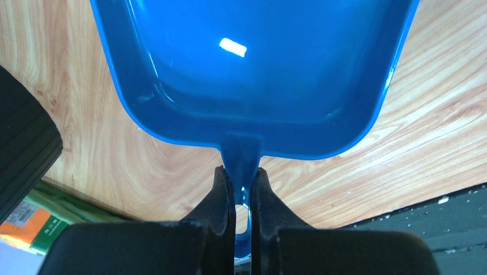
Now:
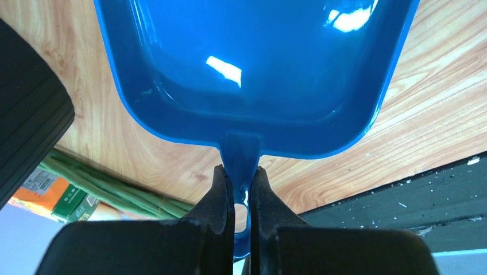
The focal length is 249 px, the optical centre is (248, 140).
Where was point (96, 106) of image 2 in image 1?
[86, 142]
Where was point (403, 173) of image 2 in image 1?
[382, 209]
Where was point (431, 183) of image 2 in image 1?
[408, 218]
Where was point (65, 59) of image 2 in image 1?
[58, 99]
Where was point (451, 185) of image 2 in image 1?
[425, 221]
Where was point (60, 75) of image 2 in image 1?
[51, 112]
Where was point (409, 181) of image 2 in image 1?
[388, 217]
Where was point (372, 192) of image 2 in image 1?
[354, 225]
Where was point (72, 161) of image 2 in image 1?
[55, 191]
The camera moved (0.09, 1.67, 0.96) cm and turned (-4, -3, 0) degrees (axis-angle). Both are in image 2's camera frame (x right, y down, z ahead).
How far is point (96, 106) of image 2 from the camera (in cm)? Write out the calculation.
Match in image 1: (86, 142)
Lens distortion: small
With the camera's turn undone = (86, 142) rotated by (4, 3, 0) degrees = (104, 125)
Disparity in y = 125 - 106 = 19 px
Pixels from centre = 125 - 140 = -15 px
Depth = (focal length × move down - pixels from centre × move ahead) / disparity = (249 × 1.67 - (-15) × 0.96) / 19 = (415.83 - (-14.4)) / 19 = 430.23 / 19 = 22.6 cm
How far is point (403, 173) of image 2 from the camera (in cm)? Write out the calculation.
Match in image 1: (382, 209)
Lens distortion: small
With the camera's turn undone = (382, 209) rotated by (4, 3, 0) degrees = (397, 192)
Disparity in y = 192 - 173 = 19 px
Pixels from centre = 192 - 140 = 52 px
Depth = (focal length × move down - pixels from centre × move ahead) / disparity = (249 × 1.67 - 52 × 0.96) / 19 = (415.83 - 49.92) / 19 = 365.91 / 19 = 19.3 cm
